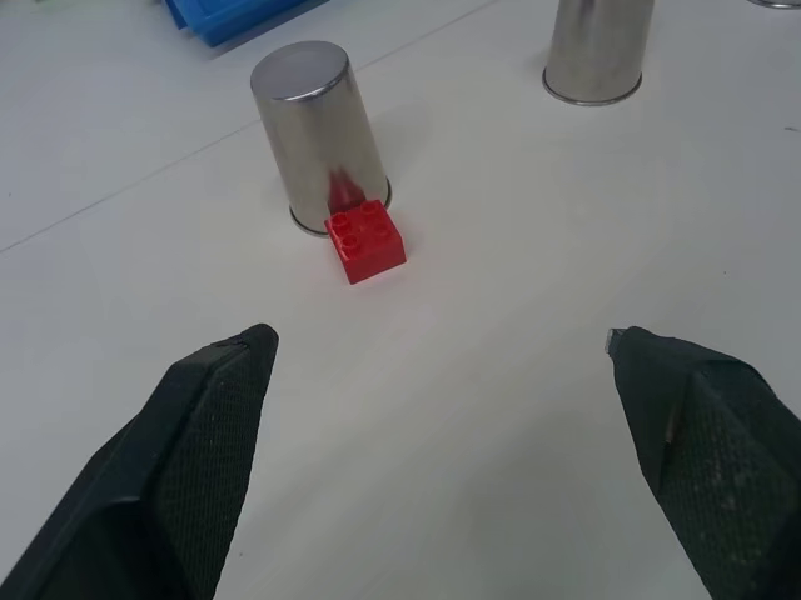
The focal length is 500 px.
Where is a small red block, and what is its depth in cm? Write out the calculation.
Location: (368, 243)
Edges: (353, 209), (380, 271)
Size in the image = sqrt((380 - 353)**2 + (271 - 209)**2) = 68 px
Real size ~ 3.6 cm
Depth = focal length * real size / size in the image = 500 * 3.6 / 68 = 26.5 cm
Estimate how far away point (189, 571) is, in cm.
6.4
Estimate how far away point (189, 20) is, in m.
0.398
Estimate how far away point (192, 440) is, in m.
0.065
